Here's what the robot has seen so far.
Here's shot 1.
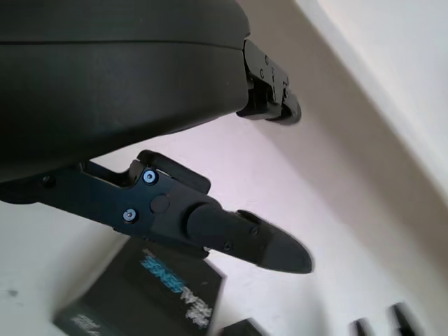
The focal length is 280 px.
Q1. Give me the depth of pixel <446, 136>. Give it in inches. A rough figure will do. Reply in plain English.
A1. Looking through the camera, pixel <446, 136> is about 13 inches away.

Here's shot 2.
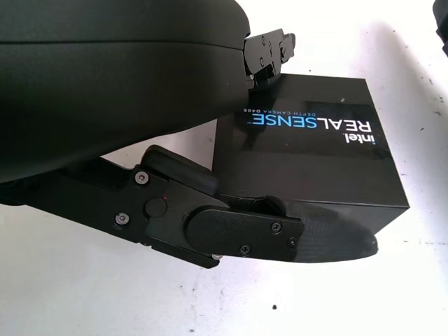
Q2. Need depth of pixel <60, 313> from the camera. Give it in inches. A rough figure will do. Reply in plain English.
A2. Pixel <60, 313> sits 5 inches from the camera.

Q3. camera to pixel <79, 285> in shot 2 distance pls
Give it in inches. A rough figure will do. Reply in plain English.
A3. As far as I can tell, pixel <79, 285> in shot 2 is 6 inches from the camera.

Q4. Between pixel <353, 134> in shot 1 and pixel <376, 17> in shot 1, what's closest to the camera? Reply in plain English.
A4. Of pixel <353, 134> in shot 1 and pixel <376, 17> in shot 1, nearest the camera position is pixel <376, 17> in shot 1.

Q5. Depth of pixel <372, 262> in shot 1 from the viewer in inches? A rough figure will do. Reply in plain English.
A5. The image puts pixel <372, 262> in shot 1 at a depth of 17 inches.

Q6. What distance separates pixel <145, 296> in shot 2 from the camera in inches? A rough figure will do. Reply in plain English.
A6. The estimated depth of pixel <145, 296> in shot 2 from the camera is 6 inches.

